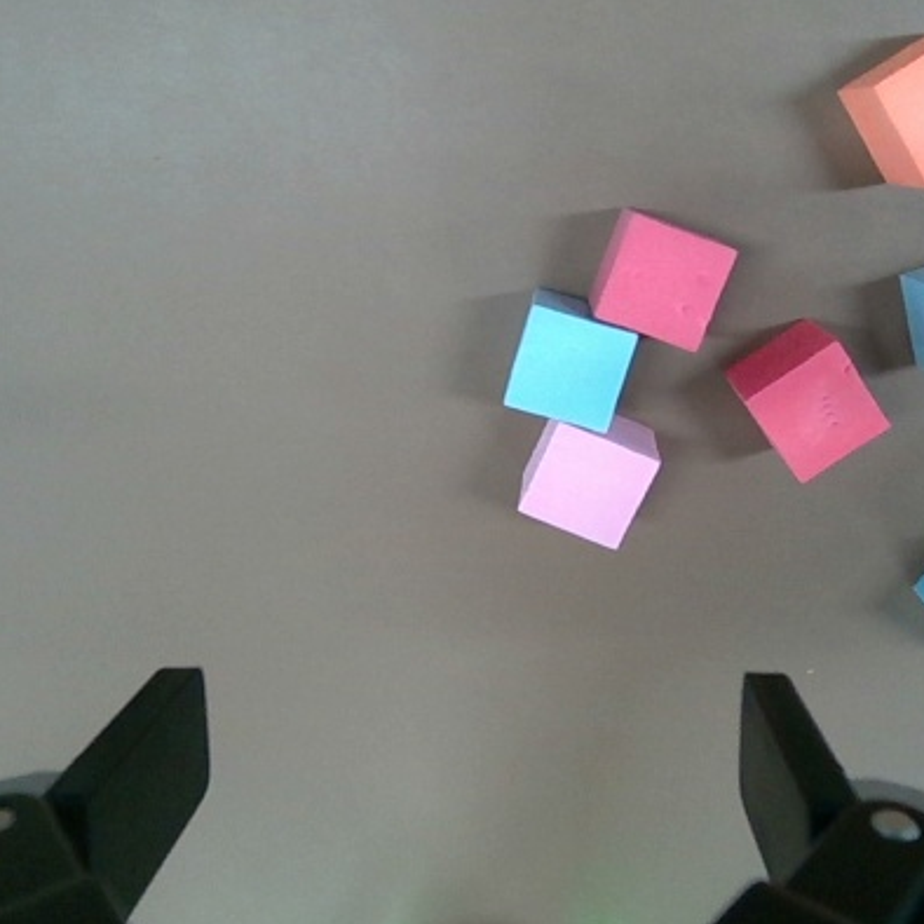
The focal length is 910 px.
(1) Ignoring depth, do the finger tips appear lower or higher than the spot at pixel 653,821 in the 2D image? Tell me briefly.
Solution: In the 2D image, the finger tips appear higher than the spot at pixel 653,821.
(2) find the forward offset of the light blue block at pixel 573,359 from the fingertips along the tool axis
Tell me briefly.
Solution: Still 33.9 cm.
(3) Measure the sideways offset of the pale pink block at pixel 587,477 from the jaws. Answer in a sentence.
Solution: It comes to 4.2 cm to the right.
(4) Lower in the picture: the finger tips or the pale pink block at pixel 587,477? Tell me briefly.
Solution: The finger tips are lower in the picture.
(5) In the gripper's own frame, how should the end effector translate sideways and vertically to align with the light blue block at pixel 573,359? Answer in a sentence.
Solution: The gripper should go 3.3 cm to the right and 4.4 cm up.
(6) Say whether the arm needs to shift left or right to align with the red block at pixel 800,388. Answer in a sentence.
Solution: I'd say right.
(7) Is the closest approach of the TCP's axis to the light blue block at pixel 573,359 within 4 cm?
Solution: No.
